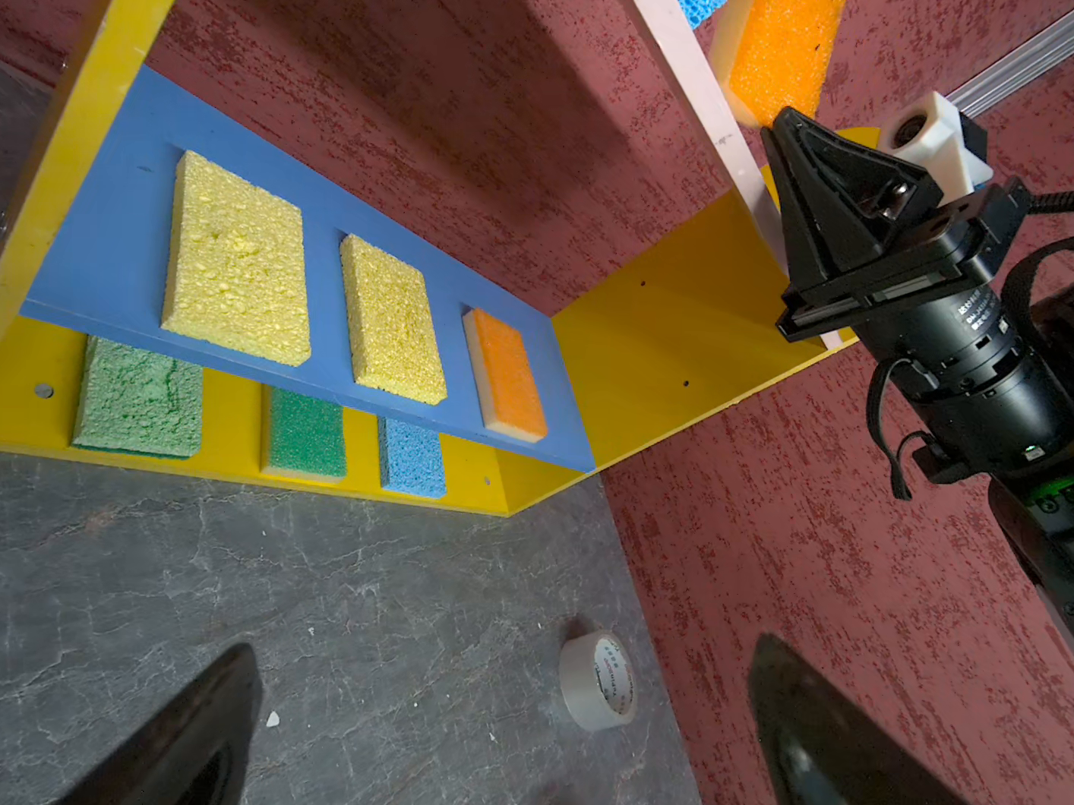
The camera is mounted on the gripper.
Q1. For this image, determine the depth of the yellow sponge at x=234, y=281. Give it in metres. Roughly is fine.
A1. about 0.30 metres

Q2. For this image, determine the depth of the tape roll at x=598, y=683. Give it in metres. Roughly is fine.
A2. about 0.60 metres

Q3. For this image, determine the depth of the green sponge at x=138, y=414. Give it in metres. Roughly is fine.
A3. about 0.35 metres

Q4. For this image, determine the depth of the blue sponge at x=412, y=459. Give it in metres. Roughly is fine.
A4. about 0.53 metres

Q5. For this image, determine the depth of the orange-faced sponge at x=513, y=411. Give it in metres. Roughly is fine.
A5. about 0.45 metres

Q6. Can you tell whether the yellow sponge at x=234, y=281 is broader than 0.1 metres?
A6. no

